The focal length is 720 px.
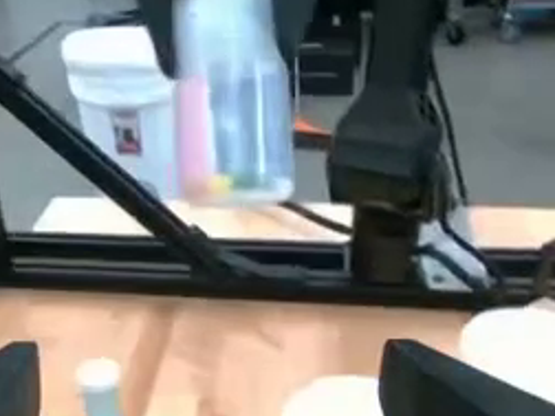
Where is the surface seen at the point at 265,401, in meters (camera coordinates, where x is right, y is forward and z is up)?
(-0.010, 0.516, -0.141)

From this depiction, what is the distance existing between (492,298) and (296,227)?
19.9cm

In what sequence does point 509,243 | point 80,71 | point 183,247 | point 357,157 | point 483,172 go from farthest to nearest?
point 483,172, point 80,71, point 509,243, point 183,247, point 357,157

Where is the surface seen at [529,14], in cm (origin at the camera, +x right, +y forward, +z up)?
(133.0, 423.7, 104.5)

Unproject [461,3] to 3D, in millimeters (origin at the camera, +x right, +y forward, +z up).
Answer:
(967, 4185, 1109)

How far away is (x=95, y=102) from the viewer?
2.283m

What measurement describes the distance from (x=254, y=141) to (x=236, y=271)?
42.7 centimetres

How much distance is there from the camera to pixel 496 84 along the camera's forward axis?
362.2 centimetres

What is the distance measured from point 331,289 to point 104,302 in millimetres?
198

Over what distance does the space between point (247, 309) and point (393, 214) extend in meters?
0.143

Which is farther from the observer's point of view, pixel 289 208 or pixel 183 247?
pixel 289 208

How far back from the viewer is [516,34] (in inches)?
166.45

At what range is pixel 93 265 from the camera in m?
0.643

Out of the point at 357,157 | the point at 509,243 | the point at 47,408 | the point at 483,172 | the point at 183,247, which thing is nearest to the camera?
the point at 47,408

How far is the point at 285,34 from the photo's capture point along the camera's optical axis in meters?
0.209

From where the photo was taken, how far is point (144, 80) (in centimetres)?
221.1

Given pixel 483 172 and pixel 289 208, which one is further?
pixel 483 172

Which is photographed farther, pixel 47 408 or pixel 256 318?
pixel 256 318

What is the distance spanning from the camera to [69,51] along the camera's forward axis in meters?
2.263

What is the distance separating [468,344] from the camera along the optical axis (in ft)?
0.813

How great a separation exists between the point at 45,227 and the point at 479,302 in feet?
1.401

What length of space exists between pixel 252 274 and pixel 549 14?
4.098 metres

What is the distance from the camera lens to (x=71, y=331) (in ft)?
1.903
